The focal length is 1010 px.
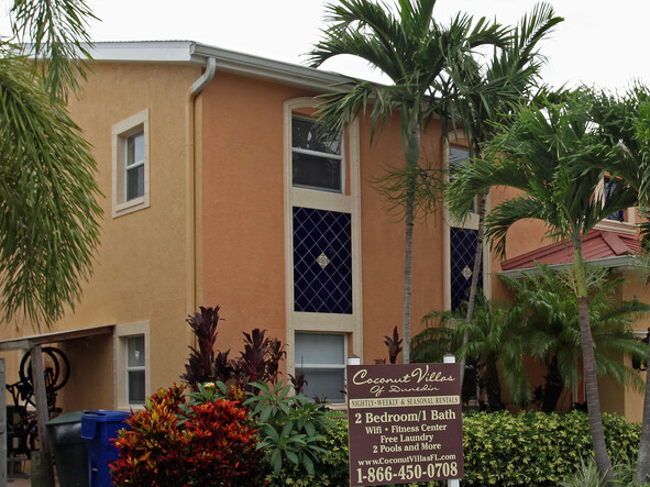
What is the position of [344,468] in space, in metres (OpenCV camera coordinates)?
(0.23, 2.55, 11.42)

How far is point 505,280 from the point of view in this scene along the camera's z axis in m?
15.7

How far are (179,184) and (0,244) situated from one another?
4482 mm

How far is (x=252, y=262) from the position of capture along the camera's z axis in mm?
14337

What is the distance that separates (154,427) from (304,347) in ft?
13.6

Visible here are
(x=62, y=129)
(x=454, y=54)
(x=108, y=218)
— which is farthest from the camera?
(x=108, y=218)

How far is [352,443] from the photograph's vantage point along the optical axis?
9766mm

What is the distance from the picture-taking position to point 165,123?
14.8m

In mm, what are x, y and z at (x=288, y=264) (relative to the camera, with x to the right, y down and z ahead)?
(-507, 301, 14617)

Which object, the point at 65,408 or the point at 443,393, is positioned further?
the point at 65,408

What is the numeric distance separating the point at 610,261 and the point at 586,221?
3720 mm

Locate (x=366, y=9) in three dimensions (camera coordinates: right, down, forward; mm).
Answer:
(570, -3150, 13637)

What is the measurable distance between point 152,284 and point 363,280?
121 inches

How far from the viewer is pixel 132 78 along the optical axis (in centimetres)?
1576

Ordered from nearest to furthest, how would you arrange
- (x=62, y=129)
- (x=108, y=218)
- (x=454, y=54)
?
(x=62, y=129), (x=454, y=54), (x=108, y=218)

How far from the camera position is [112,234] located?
16.0m

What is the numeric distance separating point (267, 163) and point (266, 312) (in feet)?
7.05

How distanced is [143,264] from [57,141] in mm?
5520

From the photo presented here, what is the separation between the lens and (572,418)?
1322 cm

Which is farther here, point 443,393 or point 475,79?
point 475,79

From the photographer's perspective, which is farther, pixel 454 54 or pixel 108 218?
pixel 108 218

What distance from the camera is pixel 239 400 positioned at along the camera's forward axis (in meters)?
11.5

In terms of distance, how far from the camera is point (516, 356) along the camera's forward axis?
46.3 feet
